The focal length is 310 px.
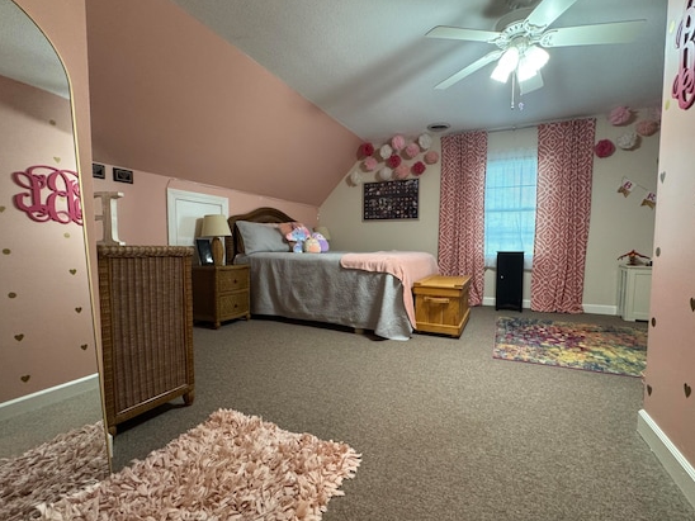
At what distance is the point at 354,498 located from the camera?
3.08 feet

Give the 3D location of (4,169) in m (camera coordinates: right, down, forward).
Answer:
(-0.98, -0.26, 0.92)

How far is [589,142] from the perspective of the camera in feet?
11.5

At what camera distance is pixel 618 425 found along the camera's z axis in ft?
4.22

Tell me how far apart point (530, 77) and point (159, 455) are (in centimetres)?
296

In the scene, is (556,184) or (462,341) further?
(556,184)

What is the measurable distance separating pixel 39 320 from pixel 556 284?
4394 millimetres

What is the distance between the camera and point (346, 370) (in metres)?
1.93

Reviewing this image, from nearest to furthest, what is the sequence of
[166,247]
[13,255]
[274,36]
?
[13,255] → [166,247] → [274,36]

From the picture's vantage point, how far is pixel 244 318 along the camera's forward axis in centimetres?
336

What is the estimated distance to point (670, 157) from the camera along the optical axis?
3.76ft

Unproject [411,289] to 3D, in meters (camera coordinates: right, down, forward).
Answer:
(0.57, 0.26, 2.67)

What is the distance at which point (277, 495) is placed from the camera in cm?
94

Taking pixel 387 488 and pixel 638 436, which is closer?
pixel 387 488

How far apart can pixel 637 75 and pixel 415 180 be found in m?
2.40

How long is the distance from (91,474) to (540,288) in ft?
13.9

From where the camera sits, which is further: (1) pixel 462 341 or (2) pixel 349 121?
(2) pixel 349 121

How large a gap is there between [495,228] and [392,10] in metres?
2.89

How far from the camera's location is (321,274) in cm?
297

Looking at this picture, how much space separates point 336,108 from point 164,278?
9.16ft

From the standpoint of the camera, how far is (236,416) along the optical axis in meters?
1.39

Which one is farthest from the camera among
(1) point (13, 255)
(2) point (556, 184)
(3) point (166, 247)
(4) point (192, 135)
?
(2) point (556, 184)

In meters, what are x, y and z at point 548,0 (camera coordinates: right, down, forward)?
(0.98, -1.26, 1.50)
